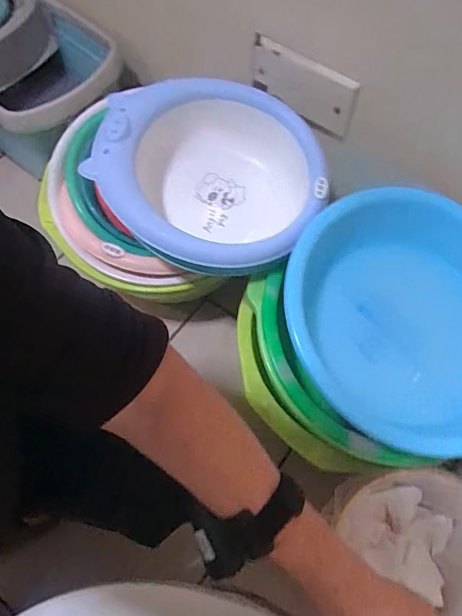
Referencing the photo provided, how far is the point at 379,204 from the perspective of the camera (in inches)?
23.03

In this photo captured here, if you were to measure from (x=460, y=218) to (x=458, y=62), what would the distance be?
0.629ft

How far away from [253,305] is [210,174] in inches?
9.39

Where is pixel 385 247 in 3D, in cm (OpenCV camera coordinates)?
(20.9, -8.2, 61.1)

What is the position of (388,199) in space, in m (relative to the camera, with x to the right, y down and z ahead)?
(0.204, -0.140, 0.584)

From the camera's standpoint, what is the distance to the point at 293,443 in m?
0.625

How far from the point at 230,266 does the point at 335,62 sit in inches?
11.56

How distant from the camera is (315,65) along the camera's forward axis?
626 millimetres

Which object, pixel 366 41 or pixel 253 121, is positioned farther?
pixel 253 121

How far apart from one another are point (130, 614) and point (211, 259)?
0.373 metres

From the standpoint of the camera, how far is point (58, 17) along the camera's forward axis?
90.4 centimetres

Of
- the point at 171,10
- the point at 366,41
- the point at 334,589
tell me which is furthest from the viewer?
the point at 171,10

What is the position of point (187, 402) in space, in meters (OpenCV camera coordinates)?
(-0.030, 0.066, 0.315)

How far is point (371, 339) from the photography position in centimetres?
65.0

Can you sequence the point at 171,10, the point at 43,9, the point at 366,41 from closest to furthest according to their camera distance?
the point at 366,41, the point at 171,10, the point at 43,9

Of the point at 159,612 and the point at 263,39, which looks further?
the point at 263,39

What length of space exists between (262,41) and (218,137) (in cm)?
14.9

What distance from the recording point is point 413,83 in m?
0.539

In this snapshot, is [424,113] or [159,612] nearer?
[159,612]

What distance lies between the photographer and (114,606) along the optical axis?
0.351 m

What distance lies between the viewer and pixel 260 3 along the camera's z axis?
544 millimetres

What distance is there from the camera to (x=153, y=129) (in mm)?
683

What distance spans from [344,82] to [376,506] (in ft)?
1.921
